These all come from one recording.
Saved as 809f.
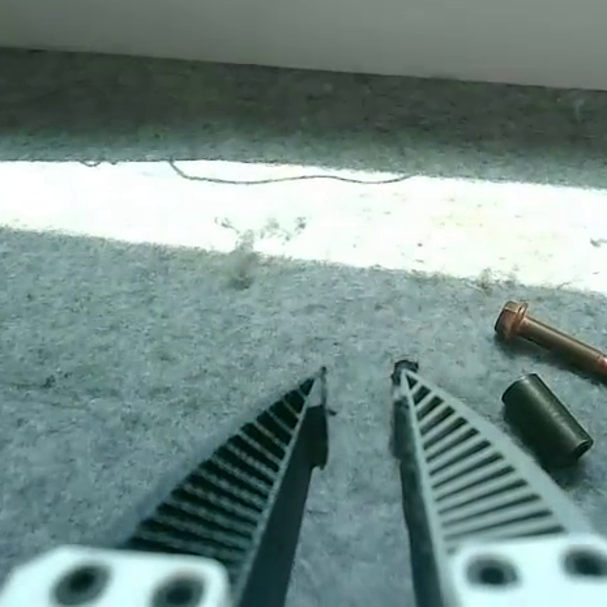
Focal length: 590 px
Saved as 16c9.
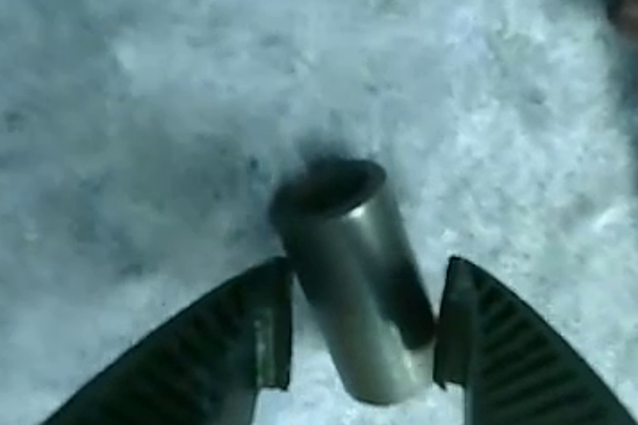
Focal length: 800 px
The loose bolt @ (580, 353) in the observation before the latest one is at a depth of 258 millimeters.
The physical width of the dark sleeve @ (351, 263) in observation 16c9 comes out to 17 millimeters.
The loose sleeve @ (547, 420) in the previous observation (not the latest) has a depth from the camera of 228 millimeters.
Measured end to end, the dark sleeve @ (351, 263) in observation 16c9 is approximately 39 millimeters.
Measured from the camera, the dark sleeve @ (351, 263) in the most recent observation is 112 millimeters away.
